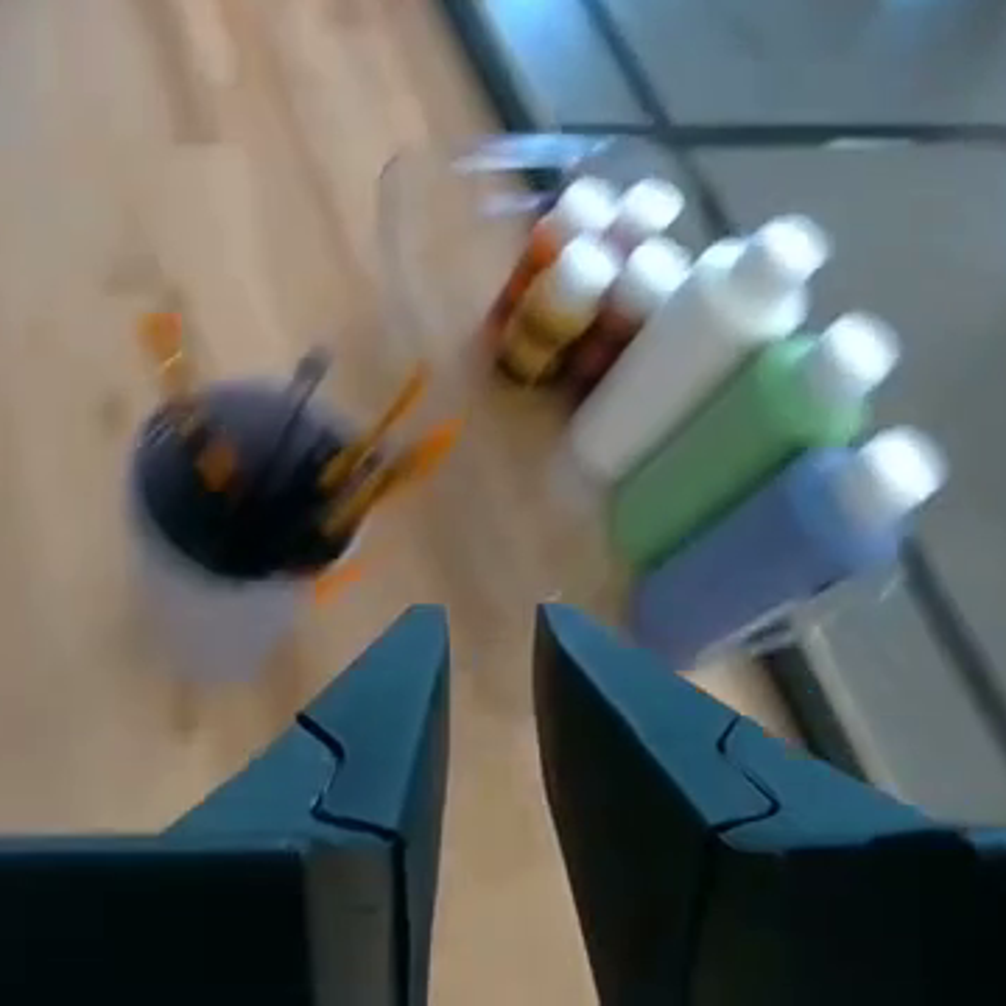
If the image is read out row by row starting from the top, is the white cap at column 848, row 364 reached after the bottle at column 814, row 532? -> no
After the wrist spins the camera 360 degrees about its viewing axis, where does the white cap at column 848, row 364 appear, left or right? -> right
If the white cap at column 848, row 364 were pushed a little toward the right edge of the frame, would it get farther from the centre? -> yes
